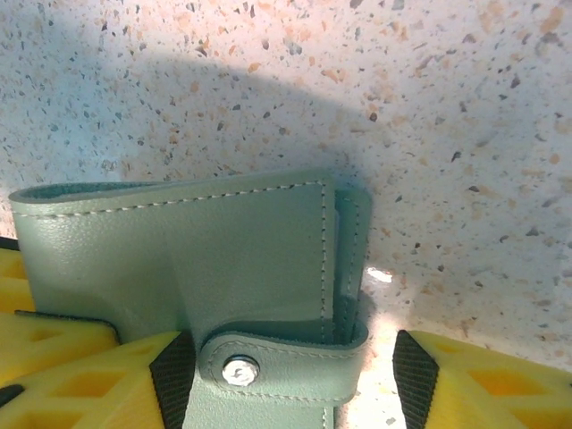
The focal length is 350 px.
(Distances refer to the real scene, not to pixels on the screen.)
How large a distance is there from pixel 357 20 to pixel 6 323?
0.107m

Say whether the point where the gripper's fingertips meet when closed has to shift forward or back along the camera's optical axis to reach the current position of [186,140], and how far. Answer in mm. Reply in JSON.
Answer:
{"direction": "forward", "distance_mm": 21}

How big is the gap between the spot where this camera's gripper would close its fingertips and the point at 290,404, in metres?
0.016

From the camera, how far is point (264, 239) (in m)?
0.083

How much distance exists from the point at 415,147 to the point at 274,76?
1.66 inches

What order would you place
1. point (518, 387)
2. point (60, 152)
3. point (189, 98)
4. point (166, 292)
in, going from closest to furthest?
1. point (518, 387)
2. point (166, 292)
3. point (189, 98)
4. point (60, 152)

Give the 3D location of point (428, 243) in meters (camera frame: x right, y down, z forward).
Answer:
(0.037, 0.007, 0.092)

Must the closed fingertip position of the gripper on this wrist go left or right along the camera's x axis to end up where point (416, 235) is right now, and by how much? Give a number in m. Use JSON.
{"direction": "right", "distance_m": 0.033}

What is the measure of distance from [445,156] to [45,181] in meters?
0.158

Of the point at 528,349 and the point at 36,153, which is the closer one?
the point at 528,349

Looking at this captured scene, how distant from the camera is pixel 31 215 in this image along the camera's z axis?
7.7 centimetres

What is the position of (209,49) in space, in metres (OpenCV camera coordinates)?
(-0.023, -0.049, 0.101)

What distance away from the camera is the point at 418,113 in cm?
8.4

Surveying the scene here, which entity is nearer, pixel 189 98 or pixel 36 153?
pixel 189 98

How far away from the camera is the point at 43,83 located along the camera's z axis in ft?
0.438

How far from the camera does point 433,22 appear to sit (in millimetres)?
77

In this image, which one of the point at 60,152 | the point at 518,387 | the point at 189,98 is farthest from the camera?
the point at 60,152

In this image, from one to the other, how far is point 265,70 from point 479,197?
0.212ft

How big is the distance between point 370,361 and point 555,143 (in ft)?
0.254

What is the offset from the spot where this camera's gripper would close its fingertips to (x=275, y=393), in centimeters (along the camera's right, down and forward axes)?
(-0.4, 1.2, 0.0)

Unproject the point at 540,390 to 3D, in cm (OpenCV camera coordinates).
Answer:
(4.5, 3.0, 6.1)

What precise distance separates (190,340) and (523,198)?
0.089 m

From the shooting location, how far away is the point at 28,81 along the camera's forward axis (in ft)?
0.449

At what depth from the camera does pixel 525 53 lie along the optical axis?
72mm

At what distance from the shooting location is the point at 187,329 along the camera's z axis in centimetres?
9.1

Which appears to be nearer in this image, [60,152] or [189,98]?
[189,98]

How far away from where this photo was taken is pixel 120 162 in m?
0.129
